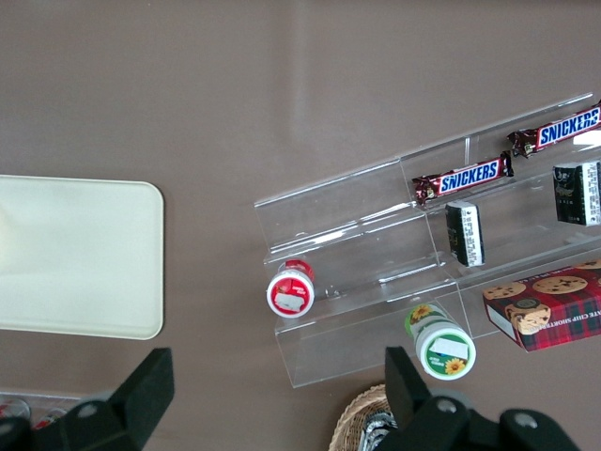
Operator: Looking at this photo, what's the depth of the point at [347, 387]?
Robot: Around 61.7 centimeters
Operator: How far into the scene is the point at [310, 293], counting from the camera?
Robot: Around 41.1 centimeters
Operator: How far does the camera sit from the cream tray?
Robot: Around 61.9 centimeters
